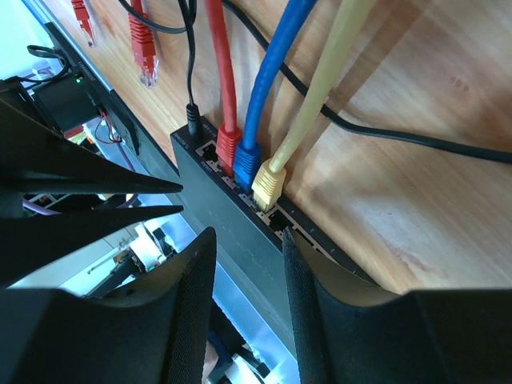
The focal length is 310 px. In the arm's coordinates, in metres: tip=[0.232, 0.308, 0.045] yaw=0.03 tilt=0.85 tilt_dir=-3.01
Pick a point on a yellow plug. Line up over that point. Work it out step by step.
Yellow plug: pixel (267, 186)
Spot straight below the gripper: (298, 195)
Error right in the image ~ -0.007 m
Error up in the image ~ 0.016 m
Image right, in the arm's axes = (cos(yaw), sin(yaw)) = (cos(0.03), sin(0.03)) = (1.000, 0.030)
Image up, in the arm's axes = (-sin(yaw), cos(yaw)) = (-0.030, 1.000)
Move = error right * image right + error up * image up = -0.007 * (1.000, 0.030) + 0.016 * (-0.030, 1.000) = (-0.007, 0.016) m
New position = tip + move = (0.232, 0.308) + (-0.007, 0.016) = (0.225, 0.324) m
Distance to move = sqrt((-0.007)**2 + 0.016**2) = 0.017 m
Lined up before moving (within 0.02 m)? 0.017 < 0.02, so yes
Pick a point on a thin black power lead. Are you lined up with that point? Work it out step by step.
Thin black power lead: pixel (498, 156)
Spot straight below the gripper: (298, 195)
Error right in the image ~ 0.055 m
Error up in the image ~ 0.079 m
Image right, in the arm's axes = (cos(yaw), sin(yaw)) = (cos(0.03), sin(0.03)) = (1.000, 0.030)
Image up, in the arm's axes = (-sin(yaw), cos(yaw)) = (-0.030, 1.000)
Move = error right * image right + error up * image up = 0.055 * (1.000, 0.030) + 0.079 * (-0.030, 1.000) = (0.053, 0.081) m
New position = tip + move = (0.232, 0.308) + (0.053, 0.081) = (0.285, 0.389) m
Distance to move = sqrt(0.053**2 + 0.081**2) = 0.097 m
Lined up (within 0.02 m)? 0.097 >= 0.02, so no
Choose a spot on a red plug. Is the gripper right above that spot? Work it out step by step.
Red plug: pixel (81, 15)
Spot straight below the gripper: (298, 195)
Error right in the image ~ -0.234 m
Error up in the image ~ 0.017 m
Image right, in the arm's axes = (cos(yaw), sin(yaw)) = (cos(0.03), sin(0.03)) = (1.000, 0.030)
Image up, in the arm's axes = (-sin(yaw), cos(yaw)) = (-0.030, 1.000)
Move = error right * image right + error up * image up = -0.234 * (1.000, 0.030) + 0.017 * (-0.030, 1.000) = (-0.235, 0.010) m
New position = tip + move = (0.232, 0.308) + (-0.235, 0.010) = (-0.003, 0.318) m
Distance to move = sqrt((-0.235)**2 + 0.010**2) = 0.235 m
Lined up (within 0.02 m)? 0.235 >= 0.02, so no
